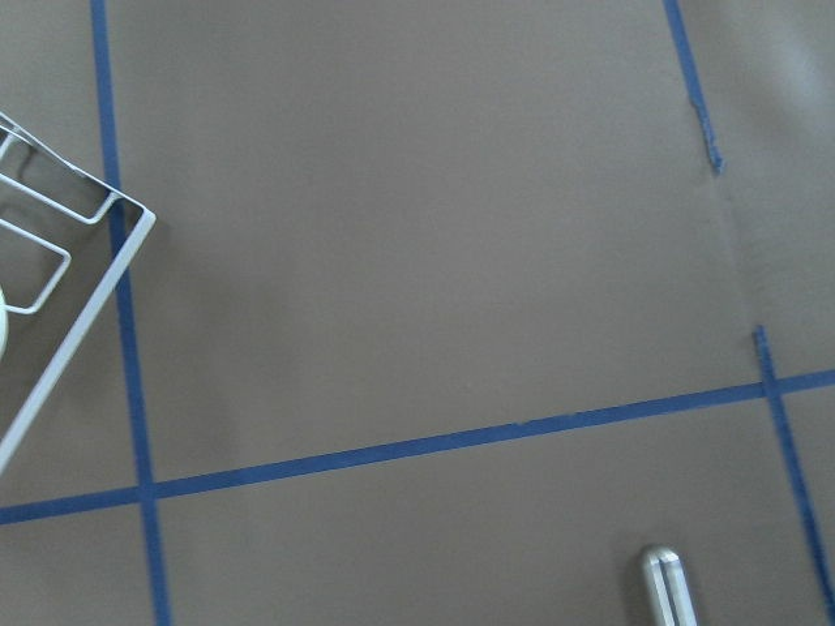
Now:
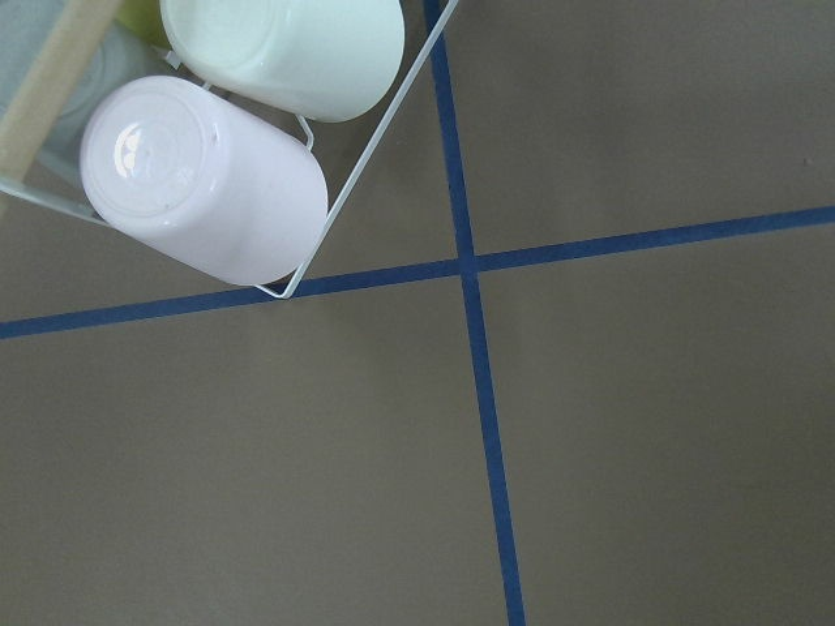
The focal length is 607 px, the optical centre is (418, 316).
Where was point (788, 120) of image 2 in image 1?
[448, 346]
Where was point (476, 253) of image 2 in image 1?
[156, 481]
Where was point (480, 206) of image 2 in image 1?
[160, 434]
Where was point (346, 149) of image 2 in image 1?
[27, 379]
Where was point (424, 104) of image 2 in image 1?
[109, 337]
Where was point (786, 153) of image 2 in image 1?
[447, 376]
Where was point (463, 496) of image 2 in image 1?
out of view
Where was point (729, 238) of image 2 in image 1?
[397, 458]
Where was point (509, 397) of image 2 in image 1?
out of view
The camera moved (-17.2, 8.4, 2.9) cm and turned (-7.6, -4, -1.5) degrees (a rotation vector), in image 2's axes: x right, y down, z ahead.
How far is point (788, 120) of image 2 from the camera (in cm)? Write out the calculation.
In image 1: (448, 346)
Lens distortion: small
With the camera's turn undone = (448, 346) rotated by (7.6, 4, 1.5) degrees = (491, 267)
Disparity in x = 491 − 788 = -297 px
Pixels from centre = 491 − 418 = 73 px
Depth = (focal length × move right − pixels from centre × move ahead) ÷ disparity = (607 × (-17.2) − 73 × 2.9) ÷ (-297) = (-10440.4 − 211.7) ÷ (-297) = -10652.1 ÷ (-297) = 35.9 cm
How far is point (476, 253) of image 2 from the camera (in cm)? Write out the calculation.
In image 1: (156, 481)
Lens distortion: small
With the camera's turn undone = (156, 481) rotated by (7.6, 4, 1.5) degrees = (208, 388)
Disparity in x = 208 − 476 = -268 px
Pixels from centre = 208 − 418 = -210 px
Depth = (focal length × move right − pixels from centre × move ahead) ÷ disparity = (607 × (-17.2) − (-210) × 2.9) ÷ (-268) = (-10440.4 − (-609)) ÷ (-268) = -9831.4 ÷ (-268) = 36.7 cm
